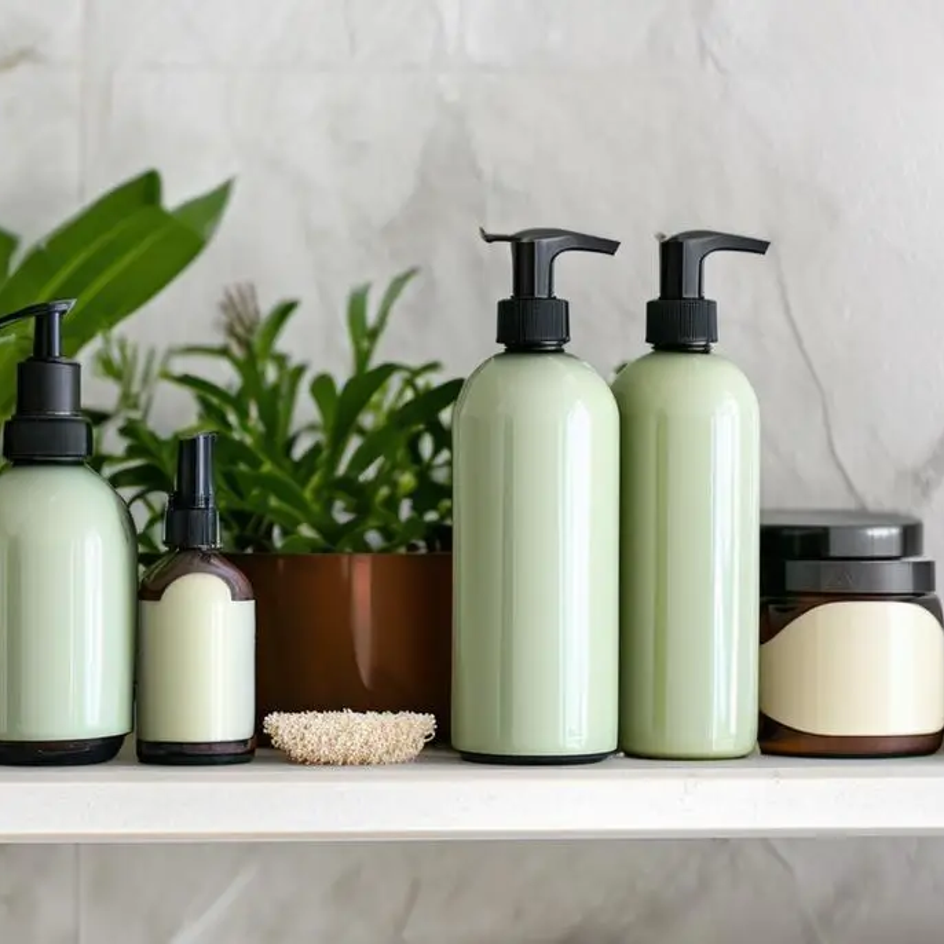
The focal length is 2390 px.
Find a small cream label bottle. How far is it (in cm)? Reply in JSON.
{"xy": [196, 635], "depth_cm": 100.2}
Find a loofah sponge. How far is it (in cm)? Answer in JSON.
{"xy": [350, 736], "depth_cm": 100.7}
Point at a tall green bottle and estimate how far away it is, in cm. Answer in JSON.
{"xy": [535, 531], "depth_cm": 99.0}
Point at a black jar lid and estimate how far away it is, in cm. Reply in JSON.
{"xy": [838, 537], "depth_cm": 102.6}
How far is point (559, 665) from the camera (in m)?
0.99
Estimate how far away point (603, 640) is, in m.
1.00
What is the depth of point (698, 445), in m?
1.00
